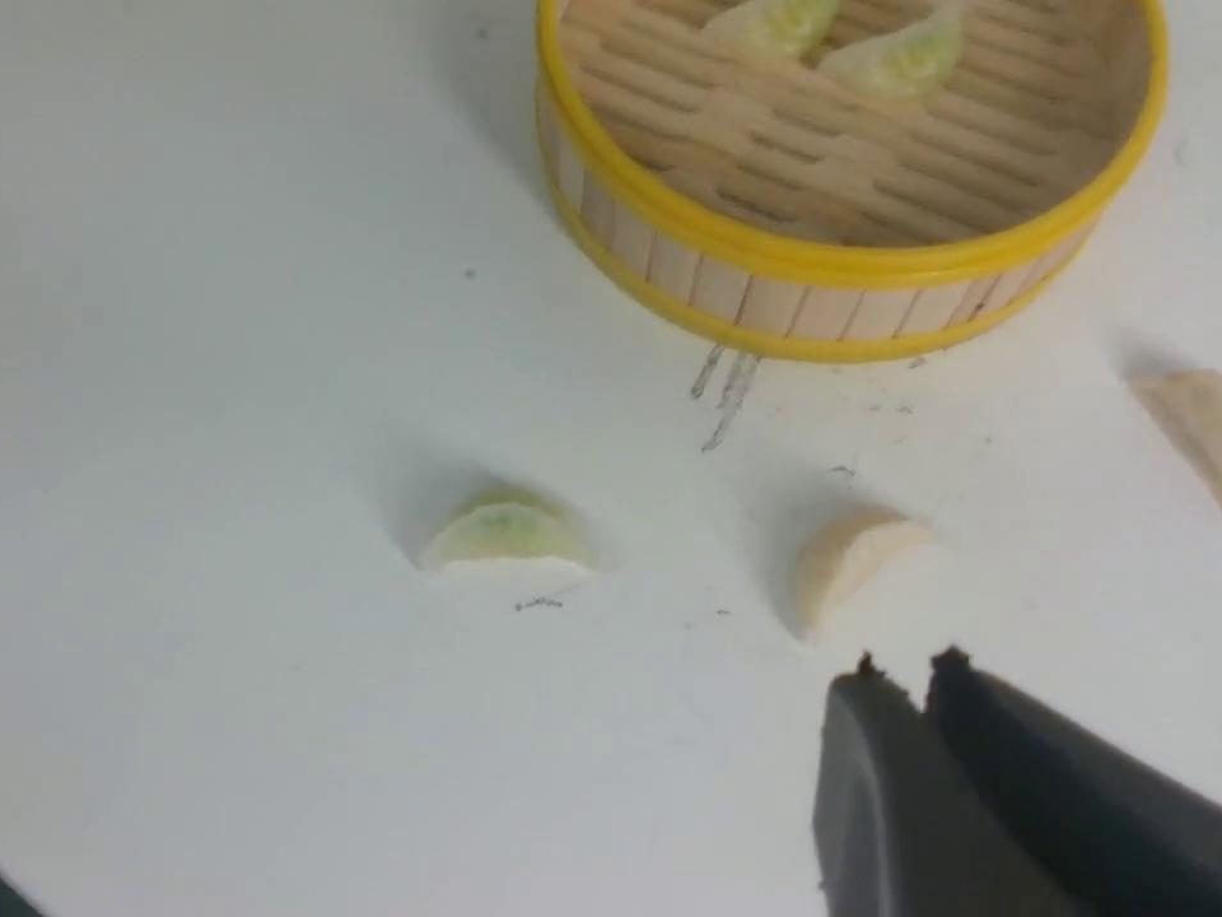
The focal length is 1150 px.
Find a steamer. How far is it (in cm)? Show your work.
Location: (822, 263)
Edges: (547, 181), (1127, 181)
Size in pixels = 1127 - 547 = 580 px
Real size ≈ 19.8 cm
Distance = focal length * real size / size in pixels = 1150 * 19.8 / 580 = 39.3 cm
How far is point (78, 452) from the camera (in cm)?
44.1
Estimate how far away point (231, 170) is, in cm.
48.8
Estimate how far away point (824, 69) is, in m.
0.446
